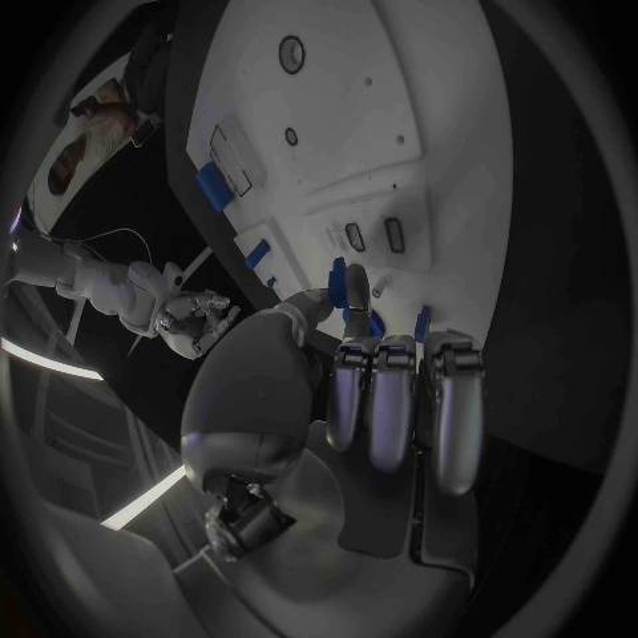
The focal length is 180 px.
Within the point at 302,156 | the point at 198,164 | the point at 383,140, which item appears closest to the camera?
the point at 383,140

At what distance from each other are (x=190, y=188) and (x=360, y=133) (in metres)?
0.486

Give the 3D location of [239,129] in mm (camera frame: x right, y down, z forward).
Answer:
(-84, -155, 133)

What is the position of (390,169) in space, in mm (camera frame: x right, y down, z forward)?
(44, -77, 96)

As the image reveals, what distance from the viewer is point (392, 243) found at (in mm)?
123

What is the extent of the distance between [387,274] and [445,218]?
2.77 inches

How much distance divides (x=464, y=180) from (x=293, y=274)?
21.5 cm

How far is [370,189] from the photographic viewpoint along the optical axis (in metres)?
0.115

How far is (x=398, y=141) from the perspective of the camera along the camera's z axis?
75 millimetres

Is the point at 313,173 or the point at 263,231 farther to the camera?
the point at 263,231

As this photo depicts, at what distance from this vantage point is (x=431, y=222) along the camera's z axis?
0.099 meters

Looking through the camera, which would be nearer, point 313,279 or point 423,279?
point 423,279

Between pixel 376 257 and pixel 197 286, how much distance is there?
116.4 centimetres

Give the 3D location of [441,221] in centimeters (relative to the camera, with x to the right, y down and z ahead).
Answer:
(7.8, -5.1, 9.5)

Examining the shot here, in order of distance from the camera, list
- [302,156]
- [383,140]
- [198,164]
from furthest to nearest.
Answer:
[198,164] → [302,156] → [383,140]

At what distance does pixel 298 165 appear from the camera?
0.413ft

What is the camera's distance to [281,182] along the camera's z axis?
0.161m

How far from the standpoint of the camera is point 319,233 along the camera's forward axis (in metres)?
0.167

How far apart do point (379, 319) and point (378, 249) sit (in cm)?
8.6

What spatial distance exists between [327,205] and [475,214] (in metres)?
0.114

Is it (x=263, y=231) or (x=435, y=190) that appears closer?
(x=435, y=190)

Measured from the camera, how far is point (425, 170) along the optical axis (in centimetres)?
8.2

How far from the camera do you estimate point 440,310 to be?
140 mm
